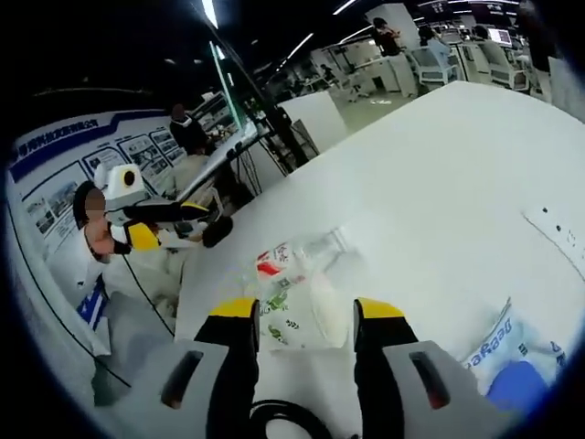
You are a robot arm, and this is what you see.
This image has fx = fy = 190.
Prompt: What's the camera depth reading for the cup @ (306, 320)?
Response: 13.2cm

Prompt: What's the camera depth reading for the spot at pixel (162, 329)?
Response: 26.4cm

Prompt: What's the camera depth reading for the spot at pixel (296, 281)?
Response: 19.5cm

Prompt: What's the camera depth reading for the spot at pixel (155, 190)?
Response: 226.4cm

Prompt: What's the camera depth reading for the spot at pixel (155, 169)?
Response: 243.0cm

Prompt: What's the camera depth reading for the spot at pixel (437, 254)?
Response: 16.4cm

